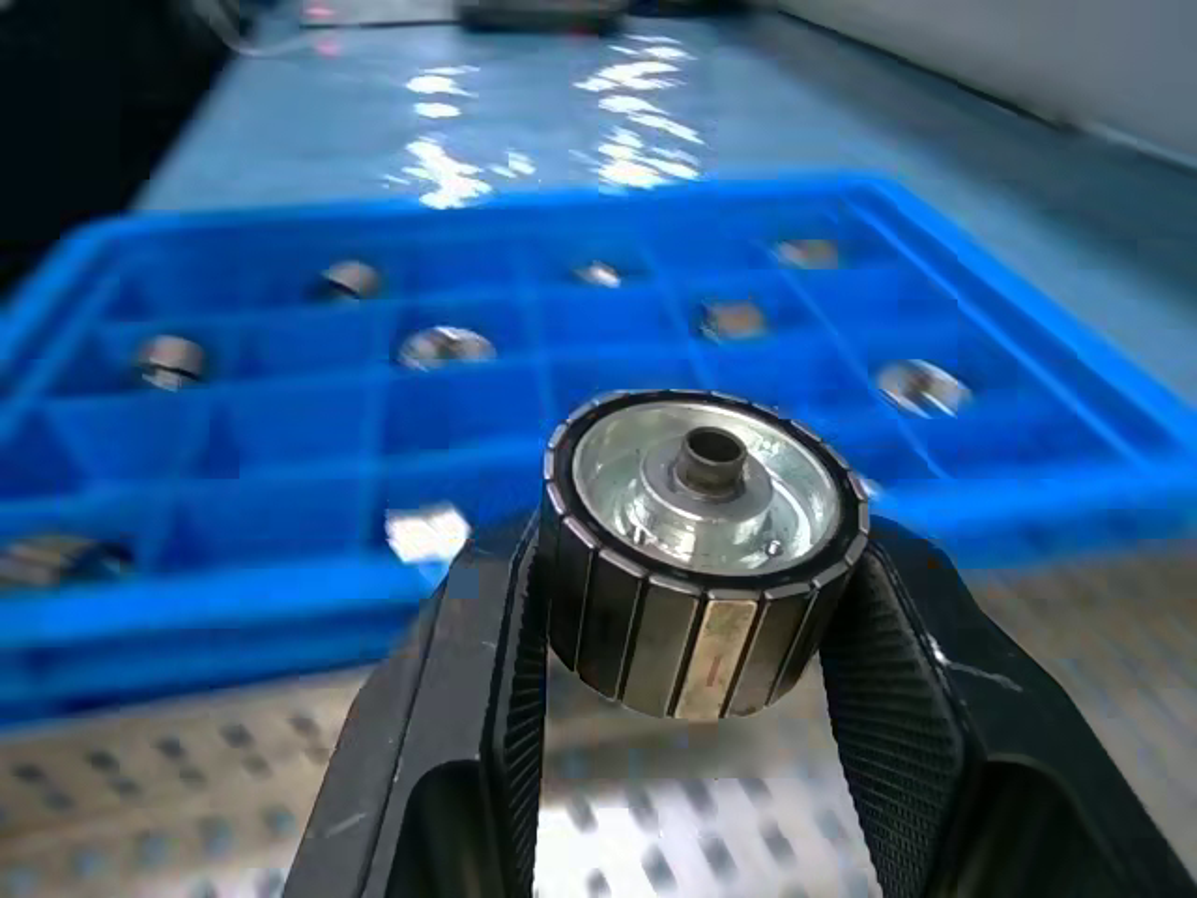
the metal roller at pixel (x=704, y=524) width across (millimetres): 33
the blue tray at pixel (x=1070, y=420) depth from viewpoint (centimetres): 22.7
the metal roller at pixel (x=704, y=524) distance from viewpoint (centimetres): 7.6
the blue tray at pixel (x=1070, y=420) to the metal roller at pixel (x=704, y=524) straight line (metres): 0.205
